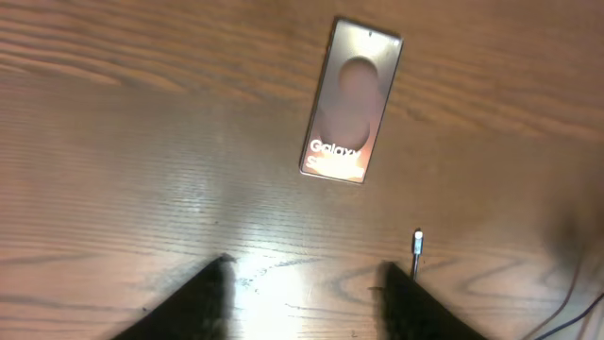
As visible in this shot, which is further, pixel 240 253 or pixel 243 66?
pixel 240 253

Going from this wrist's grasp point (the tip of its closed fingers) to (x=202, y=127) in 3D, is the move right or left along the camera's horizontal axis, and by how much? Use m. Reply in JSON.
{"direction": "left", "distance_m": 0.105}

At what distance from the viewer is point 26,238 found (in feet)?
1.018

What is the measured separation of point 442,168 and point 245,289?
28.5cm

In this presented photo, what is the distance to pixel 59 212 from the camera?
31.1cm

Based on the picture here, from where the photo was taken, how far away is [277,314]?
0.389 meters

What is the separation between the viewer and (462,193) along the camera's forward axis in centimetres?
39.8

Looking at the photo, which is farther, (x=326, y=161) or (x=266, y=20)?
(x=326, y=161)

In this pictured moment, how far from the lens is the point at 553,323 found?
492 mm

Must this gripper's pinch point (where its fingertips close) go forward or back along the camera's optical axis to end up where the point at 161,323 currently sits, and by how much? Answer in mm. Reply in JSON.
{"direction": "back", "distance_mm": 35}

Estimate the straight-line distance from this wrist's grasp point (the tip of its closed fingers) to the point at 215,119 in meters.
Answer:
0.256

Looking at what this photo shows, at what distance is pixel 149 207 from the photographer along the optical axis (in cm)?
32.6

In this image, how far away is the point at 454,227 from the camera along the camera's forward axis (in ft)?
1.340

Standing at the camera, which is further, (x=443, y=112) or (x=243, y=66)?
(x=443, y=112)

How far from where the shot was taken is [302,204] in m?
0.359

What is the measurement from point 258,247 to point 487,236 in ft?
1.034

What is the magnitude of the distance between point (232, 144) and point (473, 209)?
1.057 feet

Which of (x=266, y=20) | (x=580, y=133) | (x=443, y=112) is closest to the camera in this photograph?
(x=266, y=20)

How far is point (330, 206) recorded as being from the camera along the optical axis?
36.7cm

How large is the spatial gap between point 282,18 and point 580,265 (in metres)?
0.569

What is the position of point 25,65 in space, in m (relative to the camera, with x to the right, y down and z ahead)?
(-0.253, -0.095, 0.275)

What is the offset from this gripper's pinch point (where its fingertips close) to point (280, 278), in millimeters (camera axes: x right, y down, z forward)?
(-28, 99, 282)

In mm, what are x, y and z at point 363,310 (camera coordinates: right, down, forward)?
(80, 189, 413)

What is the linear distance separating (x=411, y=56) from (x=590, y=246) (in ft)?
1.377

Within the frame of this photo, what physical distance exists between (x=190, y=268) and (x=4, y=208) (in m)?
0.189

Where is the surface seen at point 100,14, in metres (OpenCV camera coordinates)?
(-0.186, -0.142, 0.277)

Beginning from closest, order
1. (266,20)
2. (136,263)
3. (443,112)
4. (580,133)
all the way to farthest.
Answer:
1. (266,20)
2. (136,263)
3. (443,112)
4. (580,133)
